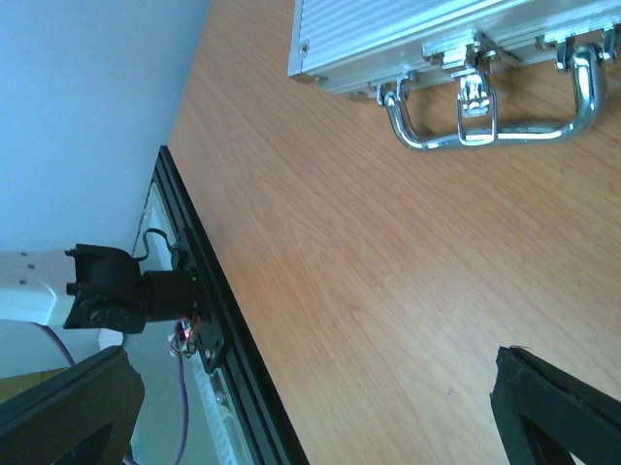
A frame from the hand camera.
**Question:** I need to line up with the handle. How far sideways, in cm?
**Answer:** I'd say 10 cm to the right.

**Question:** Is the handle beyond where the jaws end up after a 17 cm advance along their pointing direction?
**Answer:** no

